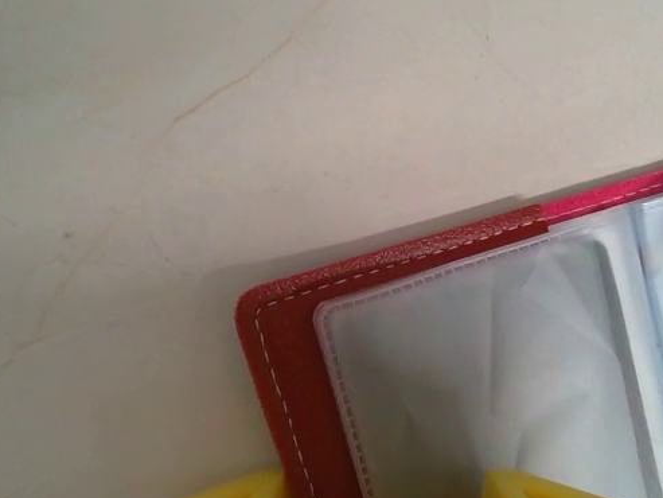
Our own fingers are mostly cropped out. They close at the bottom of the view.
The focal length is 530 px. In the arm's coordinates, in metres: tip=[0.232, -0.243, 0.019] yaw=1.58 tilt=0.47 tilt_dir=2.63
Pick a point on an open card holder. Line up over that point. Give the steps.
Open card holder: pixel (291, 408)
Where the gripper would land: (387, 496)
Error right in the picture ≈ -0.017 m
Error up in the picture ≈ 0.017 m
Picture right, in the arm's axes = (cos(yaw), sin(yaw)) = (cos(1.58), sin(1.58)) = (-0.009, 1.000)
Picture up, in the arm's axes = (-sin(yaw), cos(yaw)) = (-1.000, -0.009)
Move = error right * picture right + error up * picture up = -0.017 * (-0.009, 1.000) + 0.017 * (-1.000, -0.009) = (-0.017, -0.017) m
New position = tip + move = (0.232, -0.243) + (-0.017, -0.017) = (0.215, -0.260) m
Length of the move = sqrt((-0.017)^2 + (-0.017)^2) = 0.024 m
Lined up already (within 0.02 m)? 0.024 >= 0.02, so no
